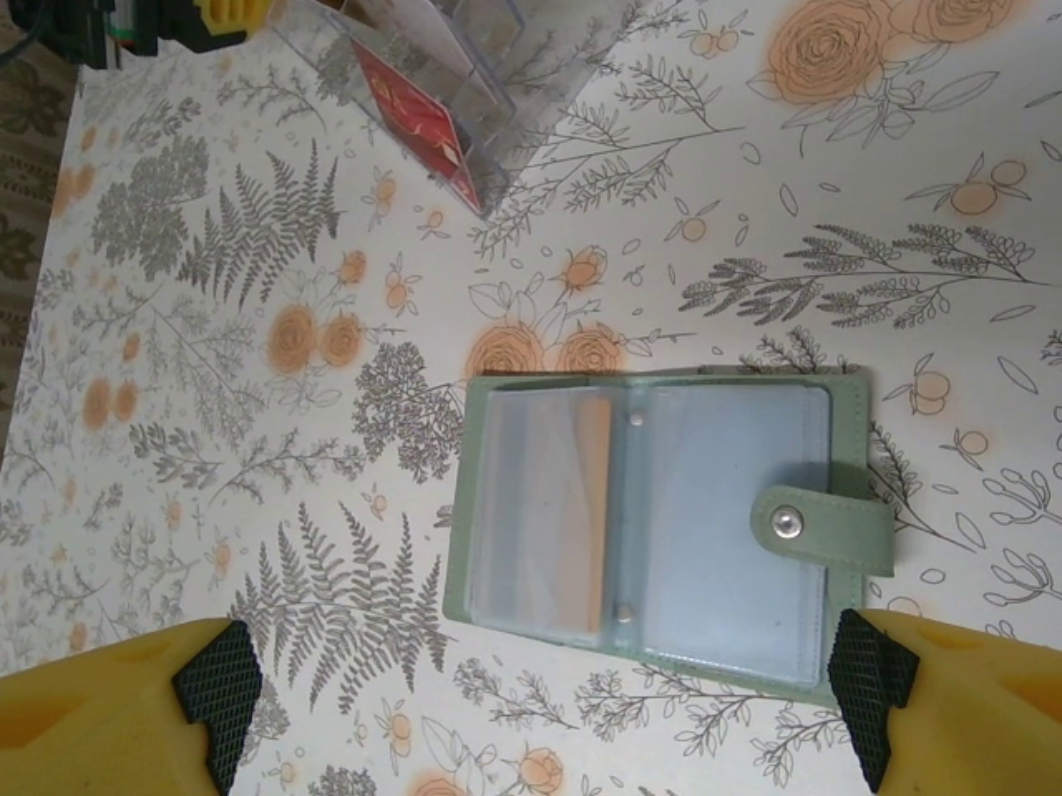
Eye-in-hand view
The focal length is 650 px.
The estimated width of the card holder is 104 mm.
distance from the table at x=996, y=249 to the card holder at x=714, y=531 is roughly 123 mm
